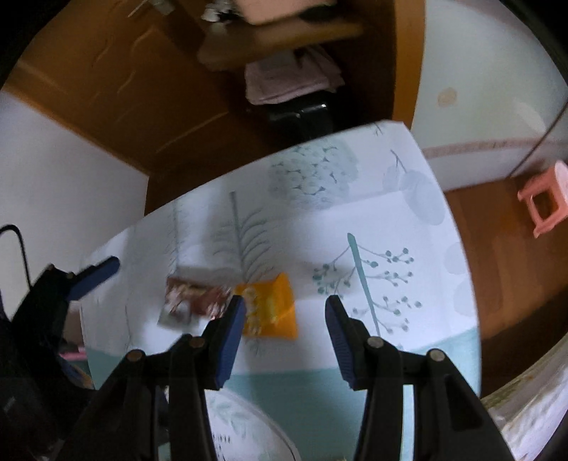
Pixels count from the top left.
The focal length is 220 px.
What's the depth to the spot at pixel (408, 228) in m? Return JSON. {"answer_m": 0.158}
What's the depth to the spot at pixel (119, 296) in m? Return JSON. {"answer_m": 0.256}
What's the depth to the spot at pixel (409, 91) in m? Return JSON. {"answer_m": 0.247}
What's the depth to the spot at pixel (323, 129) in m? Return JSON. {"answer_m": 0.618}
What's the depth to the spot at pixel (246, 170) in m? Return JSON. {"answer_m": 0.220}
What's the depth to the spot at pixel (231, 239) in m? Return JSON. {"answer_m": 0.207}
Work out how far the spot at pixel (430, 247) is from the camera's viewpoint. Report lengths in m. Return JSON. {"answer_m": 0.149}
